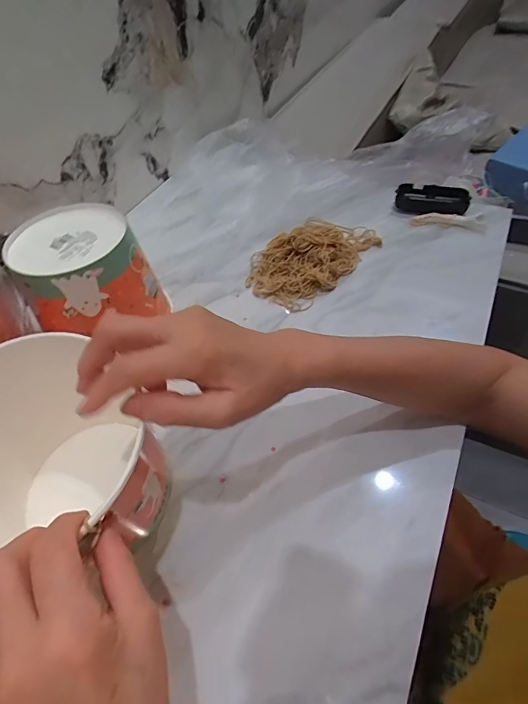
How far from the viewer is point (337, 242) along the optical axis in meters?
0.575

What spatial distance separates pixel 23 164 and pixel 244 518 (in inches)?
23.98

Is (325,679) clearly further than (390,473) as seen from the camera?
No

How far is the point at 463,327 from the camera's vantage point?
0.527 meters

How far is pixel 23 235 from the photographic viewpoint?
445 millimetres

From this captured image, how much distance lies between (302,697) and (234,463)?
19.1 centimetres

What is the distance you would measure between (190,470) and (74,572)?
21.7 centimetres

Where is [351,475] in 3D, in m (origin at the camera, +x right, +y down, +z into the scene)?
(0.086, 0.122, 0.404)

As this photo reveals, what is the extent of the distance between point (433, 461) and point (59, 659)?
343mm

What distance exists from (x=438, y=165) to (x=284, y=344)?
72.1cm

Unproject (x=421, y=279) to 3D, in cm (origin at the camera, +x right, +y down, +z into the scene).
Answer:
(21.7, -10.0, 56.6)

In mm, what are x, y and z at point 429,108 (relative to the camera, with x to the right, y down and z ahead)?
(473, -694, 1171)

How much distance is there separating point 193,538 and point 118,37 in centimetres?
70.3

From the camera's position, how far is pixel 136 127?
69.1cm

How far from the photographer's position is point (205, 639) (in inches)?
12.75

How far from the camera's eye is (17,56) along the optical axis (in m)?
0.540

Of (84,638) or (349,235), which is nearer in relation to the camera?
(84,638)

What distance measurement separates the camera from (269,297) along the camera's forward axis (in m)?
0.556

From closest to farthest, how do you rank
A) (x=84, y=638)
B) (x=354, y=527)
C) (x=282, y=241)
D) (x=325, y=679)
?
(x=84, y=638)
(x=325, y=679)
(x=354, y=527)
(x=282, y=241)

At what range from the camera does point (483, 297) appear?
1.772 ft

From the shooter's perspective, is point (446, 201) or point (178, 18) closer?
point (446, 201)

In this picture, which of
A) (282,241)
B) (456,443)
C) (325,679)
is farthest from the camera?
(282,241)

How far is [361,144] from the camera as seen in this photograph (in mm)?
1160
